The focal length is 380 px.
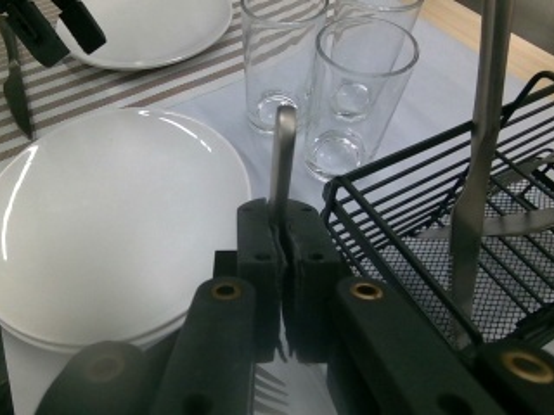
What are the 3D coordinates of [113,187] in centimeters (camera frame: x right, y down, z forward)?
(-13.3, -1.6, 29.3)

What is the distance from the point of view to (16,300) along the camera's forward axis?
22.7cm

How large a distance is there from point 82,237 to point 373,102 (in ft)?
0.734

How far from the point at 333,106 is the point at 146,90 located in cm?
21.5

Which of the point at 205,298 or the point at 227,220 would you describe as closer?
the point at 205,298

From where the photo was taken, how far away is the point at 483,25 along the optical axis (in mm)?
155

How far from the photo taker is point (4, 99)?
1.170 feet

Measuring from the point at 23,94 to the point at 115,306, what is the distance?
10.46 inches

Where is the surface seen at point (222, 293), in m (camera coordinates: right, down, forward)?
(-0.011, 0.016, 0.072)

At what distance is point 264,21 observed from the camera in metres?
0.251

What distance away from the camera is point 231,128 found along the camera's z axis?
0.344 m

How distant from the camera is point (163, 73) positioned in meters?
0.386

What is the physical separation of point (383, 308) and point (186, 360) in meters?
0.035

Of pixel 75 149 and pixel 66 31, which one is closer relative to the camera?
pixel 75 149

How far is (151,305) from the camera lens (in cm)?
23.2

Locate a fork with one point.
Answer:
(283, 156)

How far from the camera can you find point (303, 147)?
0.316 metres

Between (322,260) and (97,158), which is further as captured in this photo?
(97,158)
